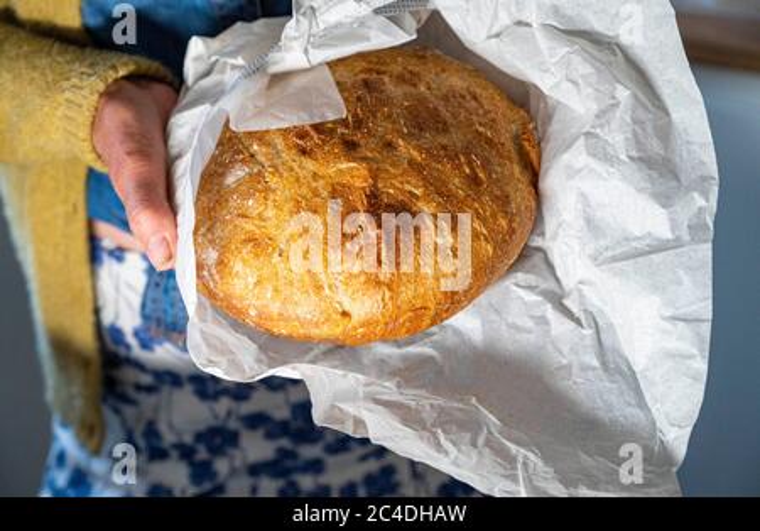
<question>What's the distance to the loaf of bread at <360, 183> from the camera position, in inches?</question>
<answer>about 29.5 inches</answer>
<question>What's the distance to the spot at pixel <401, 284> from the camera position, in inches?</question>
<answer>about 29.4 inches</answer>
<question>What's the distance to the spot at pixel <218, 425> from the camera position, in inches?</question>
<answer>about 40.2 inches</answer>
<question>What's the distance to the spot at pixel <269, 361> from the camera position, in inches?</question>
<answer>about 30.6 inches</answer>
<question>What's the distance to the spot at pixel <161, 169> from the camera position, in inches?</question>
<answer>about 31.3 inches</answer>
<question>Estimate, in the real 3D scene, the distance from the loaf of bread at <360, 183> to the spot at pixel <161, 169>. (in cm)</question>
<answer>about 13.9 centimetres</answer>
